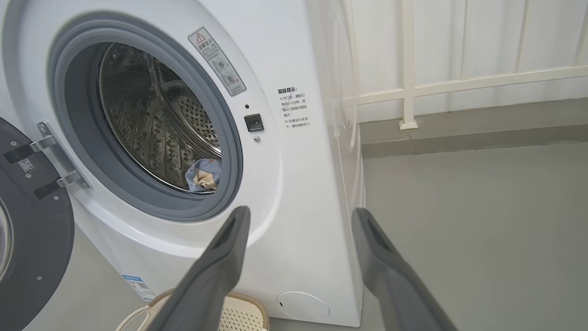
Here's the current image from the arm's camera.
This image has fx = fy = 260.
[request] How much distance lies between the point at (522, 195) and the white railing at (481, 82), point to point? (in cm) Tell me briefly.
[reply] Around 41.1 cm, point to point.
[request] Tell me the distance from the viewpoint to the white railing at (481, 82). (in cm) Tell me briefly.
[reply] Its depth is about 85.7 cm.
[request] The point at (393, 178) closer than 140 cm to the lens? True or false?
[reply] True
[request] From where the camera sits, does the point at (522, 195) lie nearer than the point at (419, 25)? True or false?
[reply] True
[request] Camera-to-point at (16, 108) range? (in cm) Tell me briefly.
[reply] Estimated at 41.1 cm.
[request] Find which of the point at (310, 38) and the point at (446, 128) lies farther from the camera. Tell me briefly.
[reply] The point at (446, 128) is deeper.
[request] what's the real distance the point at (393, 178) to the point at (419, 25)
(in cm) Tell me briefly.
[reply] Roughly 50.2 cm.
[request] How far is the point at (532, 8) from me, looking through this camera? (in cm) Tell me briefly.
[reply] 73.6 cm or so.
